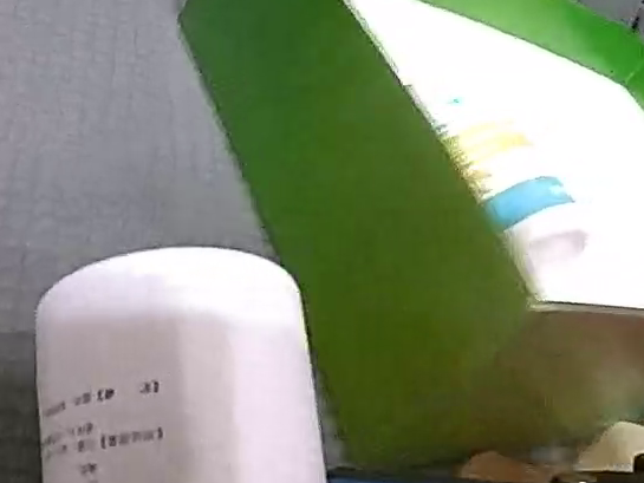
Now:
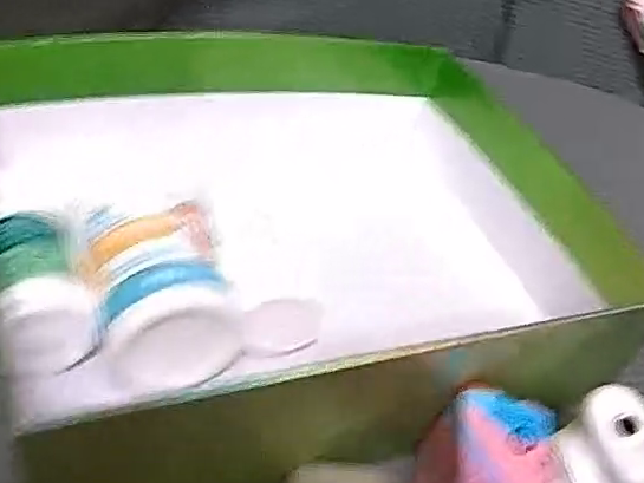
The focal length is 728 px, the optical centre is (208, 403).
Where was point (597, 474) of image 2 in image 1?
out of view
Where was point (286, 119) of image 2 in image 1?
[513, 68]
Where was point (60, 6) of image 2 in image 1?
out of view
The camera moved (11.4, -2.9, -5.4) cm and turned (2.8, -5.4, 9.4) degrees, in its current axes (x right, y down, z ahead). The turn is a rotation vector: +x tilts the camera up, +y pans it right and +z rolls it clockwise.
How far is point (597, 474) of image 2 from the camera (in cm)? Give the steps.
In image 1: out of view, so can't triangulate
Depth by eye ≈ 24.5 cm
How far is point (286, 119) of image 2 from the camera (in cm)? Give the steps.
In image 1: (513, 68)
Lens distortion: too large to triangulate
Depth by eye ≈ 36.4 cm
